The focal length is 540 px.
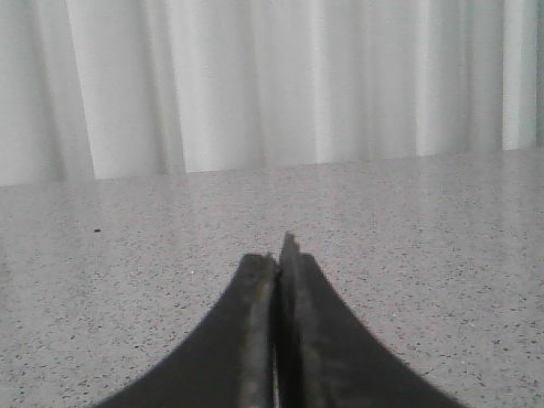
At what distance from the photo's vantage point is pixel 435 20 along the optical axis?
0.652m

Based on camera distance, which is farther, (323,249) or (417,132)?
(417,132)

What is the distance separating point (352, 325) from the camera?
9.0cm

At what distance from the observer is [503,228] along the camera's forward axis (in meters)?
0.447

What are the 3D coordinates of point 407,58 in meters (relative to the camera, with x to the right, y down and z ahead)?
(0.172, -0.184, 0.674)

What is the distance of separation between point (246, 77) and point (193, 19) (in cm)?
9.6

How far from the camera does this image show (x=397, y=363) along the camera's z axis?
79mm

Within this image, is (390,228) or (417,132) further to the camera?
(417,132)

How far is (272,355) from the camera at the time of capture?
0.086m

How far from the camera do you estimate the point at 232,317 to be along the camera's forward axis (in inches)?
3.66

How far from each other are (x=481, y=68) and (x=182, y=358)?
27.08 inches

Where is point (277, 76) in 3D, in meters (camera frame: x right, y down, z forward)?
(0.007, -0.164, 0.687)

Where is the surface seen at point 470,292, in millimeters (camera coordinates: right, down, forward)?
(129, 57, 355)

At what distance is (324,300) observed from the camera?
99 millimetres

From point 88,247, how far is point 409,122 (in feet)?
1.401

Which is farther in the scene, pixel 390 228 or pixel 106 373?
pixel 390 228

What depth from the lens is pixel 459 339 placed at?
307 mm

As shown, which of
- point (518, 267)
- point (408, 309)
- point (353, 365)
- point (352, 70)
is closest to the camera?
point (353, 365)

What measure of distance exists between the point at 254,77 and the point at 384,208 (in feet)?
0.884

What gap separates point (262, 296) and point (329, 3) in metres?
0.612

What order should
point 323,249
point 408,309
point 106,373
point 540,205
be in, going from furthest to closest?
point 540,205
point 323,249
point 408,309
point 106,373

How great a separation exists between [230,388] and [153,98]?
2.206 ft

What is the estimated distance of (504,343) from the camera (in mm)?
299
